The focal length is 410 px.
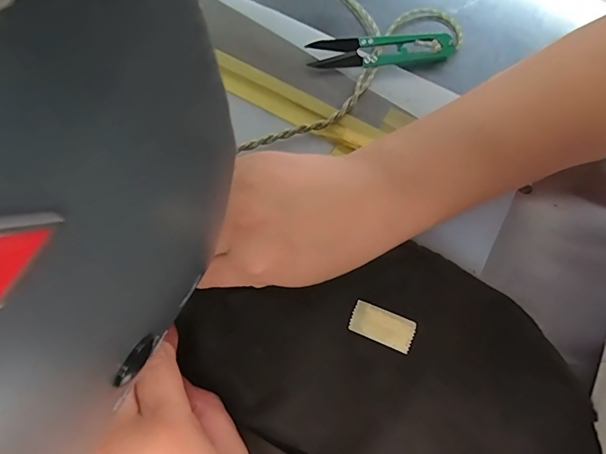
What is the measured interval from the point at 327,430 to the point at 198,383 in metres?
0.07

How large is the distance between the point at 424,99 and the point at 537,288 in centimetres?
19.6

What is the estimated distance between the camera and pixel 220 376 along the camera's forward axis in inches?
8.79

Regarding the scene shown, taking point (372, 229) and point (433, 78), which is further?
point (433, 78)

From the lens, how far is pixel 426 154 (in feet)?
0.70

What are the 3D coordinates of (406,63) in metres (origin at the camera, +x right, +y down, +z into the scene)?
(0.076, -0.120, 0.300)

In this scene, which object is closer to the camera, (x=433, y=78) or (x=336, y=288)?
(x=336, y=288)

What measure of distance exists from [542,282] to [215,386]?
0.940 ft

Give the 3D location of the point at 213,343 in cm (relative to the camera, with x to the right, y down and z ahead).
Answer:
(-5.0, 6.5, 22.9)

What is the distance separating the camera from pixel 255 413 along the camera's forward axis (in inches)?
8.64

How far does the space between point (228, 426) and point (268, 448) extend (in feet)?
0.09

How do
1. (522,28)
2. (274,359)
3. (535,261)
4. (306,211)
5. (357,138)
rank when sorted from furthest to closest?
(535,261) > (522,28) > (357,138) > (274,359) > (306,211)

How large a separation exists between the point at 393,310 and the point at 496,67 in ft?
0.67

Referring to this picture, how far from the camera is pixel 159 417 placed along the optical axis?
167mm

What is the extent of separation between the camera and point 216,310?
235mm

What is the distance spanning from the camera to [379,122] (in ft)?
0.93

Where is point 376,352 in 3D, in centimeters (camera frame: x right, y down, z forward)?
(4.1, 7.0, 23.0)

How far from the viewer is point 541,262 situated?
0.34 m

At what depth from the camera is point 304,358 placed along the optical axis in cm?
22.7

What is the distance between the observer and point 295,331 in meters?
0.23

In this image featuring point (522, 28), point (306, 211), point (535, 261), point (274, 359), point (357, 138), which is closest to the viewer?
point (306, 211)

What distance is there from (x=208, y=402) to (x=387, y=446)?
0.10 m

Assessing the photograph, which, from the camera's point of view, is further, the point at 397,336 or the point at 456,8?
the point at 456,8
